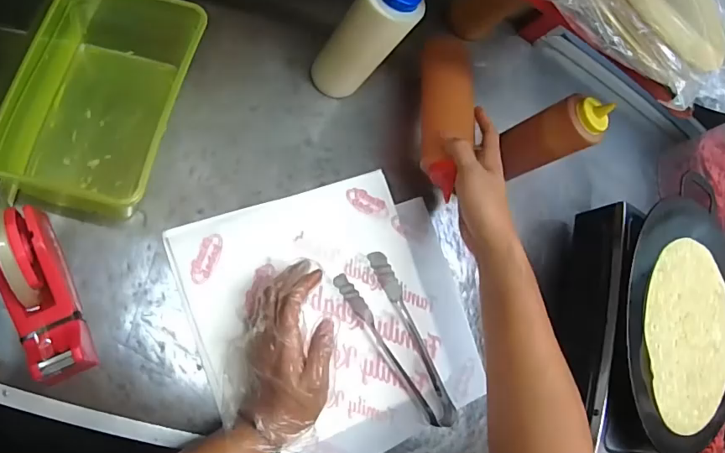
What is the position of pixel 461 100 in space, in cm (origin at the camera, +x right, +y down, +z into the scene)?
(11.2, -14.4, 56.6)

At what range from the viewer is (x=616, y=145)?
830mm

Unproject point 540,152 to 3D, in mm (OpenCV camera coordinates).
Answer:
(208, -91, 577)

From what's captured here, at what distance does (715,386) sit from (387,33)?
63.3 centimetres

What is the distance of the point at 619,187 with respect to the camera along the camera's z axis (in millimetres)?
802

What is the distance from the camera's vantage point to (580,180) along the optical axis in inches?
29.79

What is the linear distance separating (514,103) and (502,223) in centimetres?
30.5

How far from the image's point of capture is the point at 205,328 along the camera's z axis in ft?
1.575

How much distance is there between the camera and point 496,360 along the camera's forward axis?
0.460 m

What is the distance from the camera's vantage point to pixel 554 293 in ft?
2.225

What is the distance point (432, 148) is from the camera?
0.542 m

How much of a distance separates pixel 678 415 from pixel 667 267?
18.7 cm

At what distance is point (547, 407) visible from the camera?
16.05 inches

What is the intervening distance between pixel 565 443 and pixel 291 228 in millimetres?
341

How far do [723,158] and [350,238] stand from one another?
738 mm

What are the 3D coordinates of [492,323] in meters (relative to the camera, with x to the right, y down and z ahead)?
(0.124, 0.088, 0.474)

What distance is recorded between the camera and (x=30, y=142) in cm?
43.3
